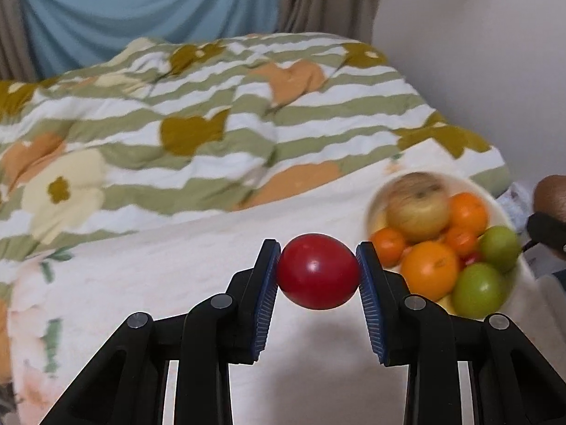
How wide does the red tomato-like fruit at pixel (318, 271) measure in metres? 0.033 metres
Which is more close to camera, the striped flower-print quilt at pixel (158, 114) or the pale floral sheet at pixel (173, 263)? The pale floral sheet
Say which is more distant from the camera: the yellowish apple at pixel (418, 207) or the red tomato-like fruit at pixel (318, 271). The yellowish apple
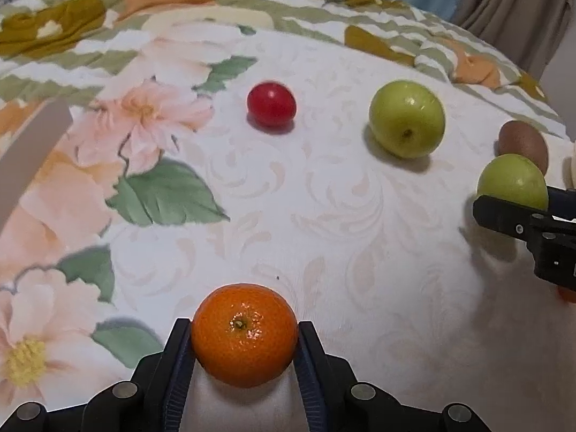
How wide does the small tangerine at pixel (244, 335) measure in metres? 0.034 metres
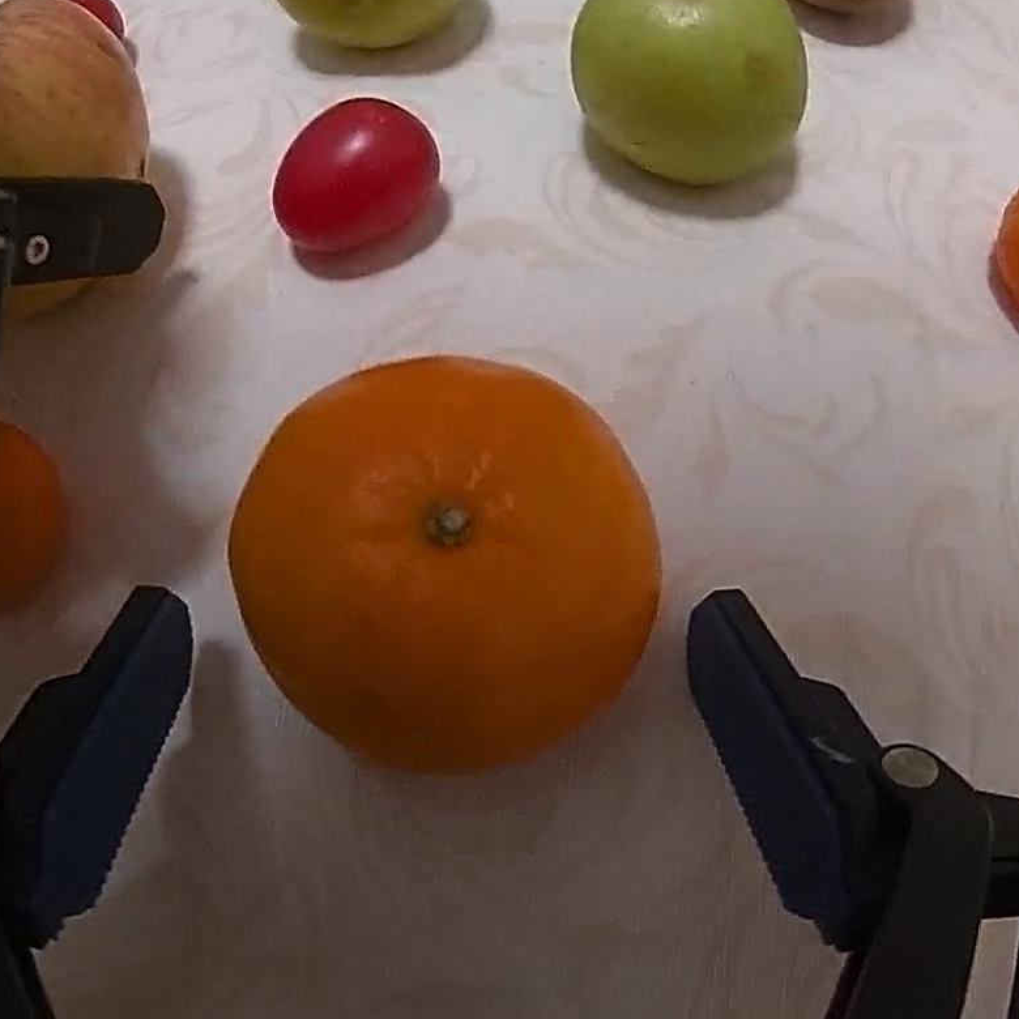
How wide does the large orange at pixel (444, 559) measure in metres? 0.055 metres
